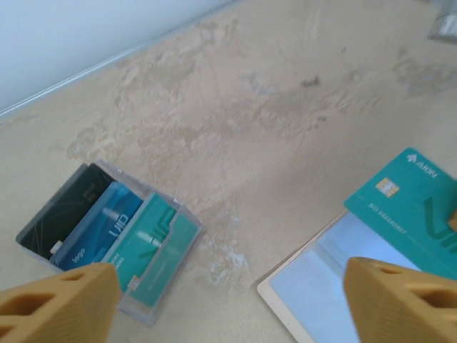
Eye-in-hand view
**If someone wrongly assumed the thin credit card at (86, 246) and the teal credit card at (407, 203) were equally far from the camera, would they underestimate or overestimate how big the thin credit card at (86, 246) is compared with the teal credit card at (407, 203)?**
underestimate

**If you scanned the image starting at its left edge, which would you reach last, the thin credit card at (86, 246) or the teal credit card at (407, 203)?**
the teal credit card

**If a text caption were centered exactly between the teal credit card at (407, 203) and the thin credit card at (86, 246), on which side of the caption would the teal credit card at (407, 203) be: right or left?**
right

**With fake shallow focus locked on the nearest part of the scene, which of the teal credit card at (407, 203) or the thin credit card at (86, 246) would look crisper?**
the teal credit card

